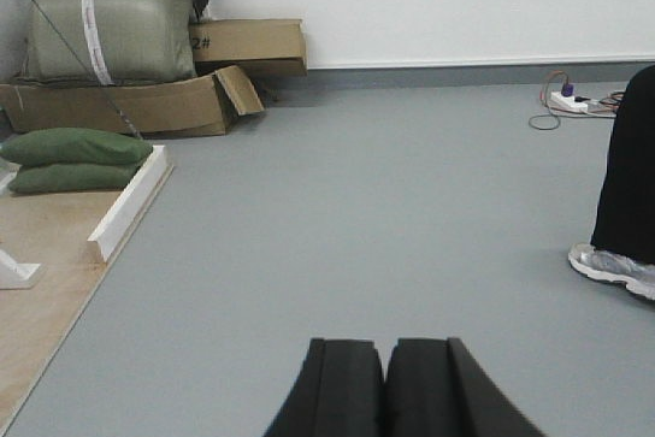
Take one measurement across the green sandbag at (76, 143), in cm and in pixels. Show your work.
Actual span ≈ 11.8 cm
Edges: (76, 127), (76, 161)
Span in pixels = 161 - 127 = 34 px
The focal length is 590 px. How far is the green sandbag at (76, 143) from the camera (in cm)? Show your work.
Distance = focal length · actual span / span in pixels = 590 · 11.8 / 34 = 204.8 cm
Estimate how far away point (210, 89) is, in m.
2.45
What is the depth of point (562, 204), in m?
2.00
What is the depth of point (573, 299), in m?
1.57
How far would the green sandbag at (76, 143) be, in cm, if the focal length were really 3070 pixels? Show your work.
Distance = focal length · actual span / span in pixels = 3070 · 11.8 / 34 = 1065.5 cm
